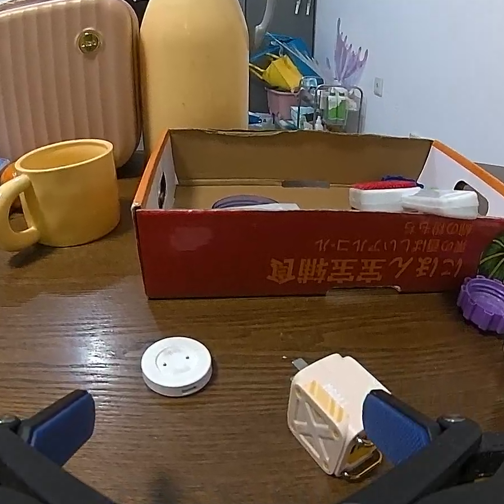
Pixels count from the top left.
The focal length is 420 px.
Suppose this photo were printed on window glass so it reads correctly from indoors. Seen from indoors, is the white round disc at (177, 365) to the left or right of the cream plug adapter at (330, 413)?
Left
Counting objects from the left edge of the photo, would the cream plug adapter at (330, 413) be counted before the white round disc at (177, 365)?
No
